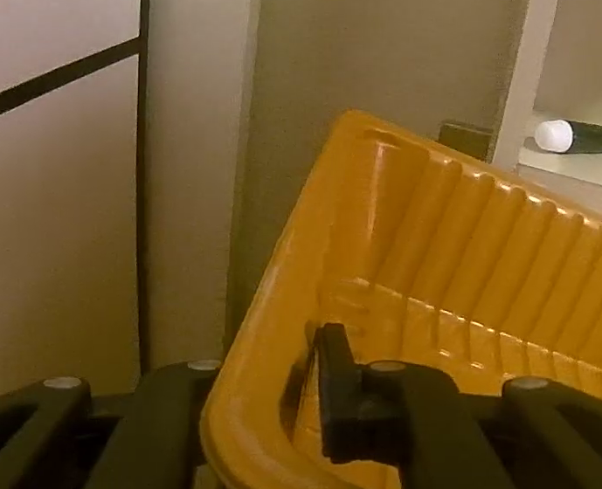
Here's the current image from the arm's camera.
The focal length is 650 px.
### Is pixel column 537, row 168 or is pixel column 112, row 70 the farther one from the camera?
pixel column 112, row 70

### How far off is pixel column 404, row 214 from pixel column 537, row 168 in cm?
approximately 6.9 centimetres

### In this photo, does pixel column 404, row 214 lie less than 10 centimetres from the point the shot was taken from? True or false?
false

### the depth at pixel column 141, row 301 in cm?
approximately 49.3 centimetres

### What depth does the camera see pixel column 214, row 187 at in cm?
approximately 42.4 centimetres

